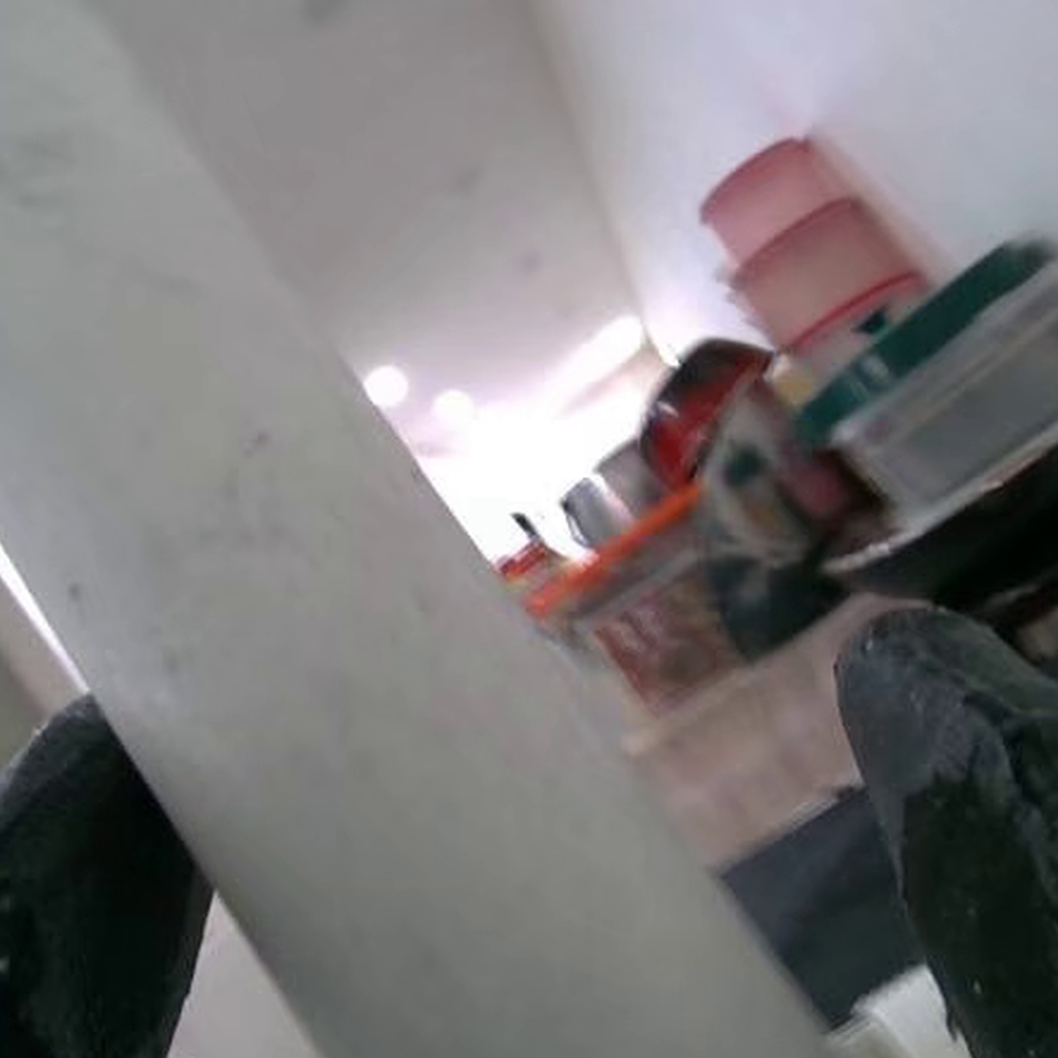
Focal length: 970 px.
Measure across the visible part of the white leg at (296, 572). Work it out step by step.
True span ~ 2.9 cm
Edges: (103, 706), (427, 482)
Apparent span = sqrt((427 - 103)**2 + (706 - 482)**2) = 394 px
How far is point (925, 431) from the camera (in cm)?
93.6
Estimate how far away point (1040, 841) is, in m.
0.064
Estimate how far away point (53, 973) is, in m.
0.064
